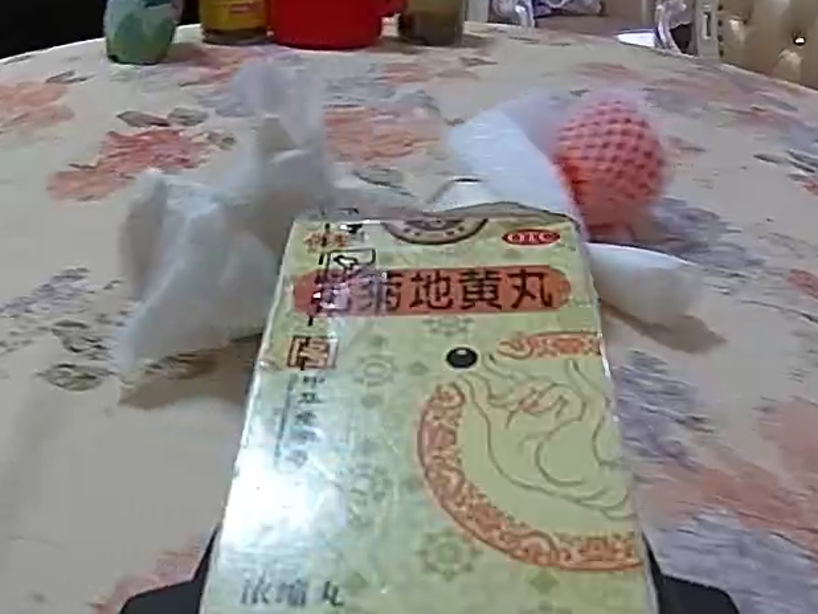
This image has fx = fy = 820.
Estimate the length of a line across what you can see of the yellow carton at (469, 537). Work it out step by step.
True span ~ 4.8 cm
Endpoints: (215, 547), (639, 532)
Span in pixels = sqrt((639 - 215)**2 + (547 - 532)**2) = 424 px
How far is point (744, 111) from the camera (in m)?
0.80
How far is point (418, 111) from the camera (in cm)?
68.5
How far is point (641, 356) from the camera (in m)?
0.36
